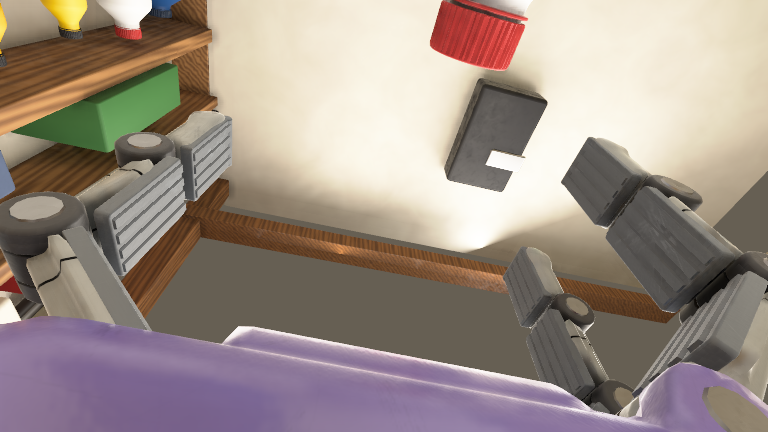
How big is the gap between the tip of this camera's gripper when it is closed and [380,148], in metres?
1.98

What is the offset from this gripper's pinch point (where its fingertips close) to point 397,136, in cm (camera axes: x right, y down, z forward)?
(7.3, -43.9, 190.2)

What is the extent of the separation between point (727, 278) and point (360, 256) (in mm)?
1950

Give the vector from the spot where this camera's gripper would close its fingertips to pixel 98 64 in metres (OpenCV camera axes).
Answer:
(-0.874, -0.447, 0.948)

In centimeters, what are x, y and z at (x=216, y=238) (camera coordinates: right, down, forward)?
(-90.6, 12.2, 194.1)

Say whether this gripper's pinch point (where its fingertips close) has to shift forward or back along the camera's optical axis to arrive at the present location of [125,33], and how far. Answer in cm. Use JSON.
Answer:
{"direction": "forward", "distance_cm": 109.4}

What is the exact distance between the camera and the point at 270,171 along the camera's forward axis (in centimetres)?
218.3

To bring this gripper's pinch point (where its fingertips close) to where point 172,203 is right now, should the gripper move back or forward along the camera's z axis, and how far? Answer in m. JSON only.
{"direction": "back", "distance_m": 0.042}

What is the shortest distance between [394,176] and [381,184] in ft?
0.32

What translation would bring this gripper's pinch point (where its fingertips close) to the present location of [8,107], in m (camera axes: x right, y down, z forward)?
(-0.846, -0.229, 0.659)

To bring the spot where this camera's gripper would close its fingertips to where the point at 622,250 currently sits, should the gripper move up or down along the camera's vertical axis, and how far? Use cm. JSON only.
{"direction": "down", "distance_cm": 2.5}

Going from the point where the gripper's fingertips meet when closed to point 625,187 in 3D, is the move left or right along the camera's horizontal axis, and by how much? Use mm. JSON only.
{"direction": "right", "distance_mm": 70}

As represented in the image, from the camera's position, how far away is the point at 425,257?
2046 millimetres

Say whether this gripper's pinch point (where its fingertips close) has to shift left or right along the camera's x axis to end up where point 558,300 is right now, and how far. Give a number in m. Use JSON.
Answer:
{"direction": "right", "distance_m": 0.062}

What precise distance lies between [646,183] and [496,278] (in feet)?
6.92

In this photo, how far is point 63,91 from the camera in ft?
3.10

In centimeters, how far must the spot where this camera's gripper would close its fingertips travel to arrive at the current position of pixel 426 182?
209.8

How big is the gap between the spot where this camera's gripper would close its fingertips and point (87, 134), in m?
1.31

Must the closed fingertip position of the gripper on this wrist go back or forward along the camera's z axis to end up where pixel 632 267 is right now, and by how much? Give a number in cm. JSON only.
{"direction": "back", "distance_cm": 4.6}

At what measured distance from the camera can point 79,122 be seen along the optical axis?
3.470 feet
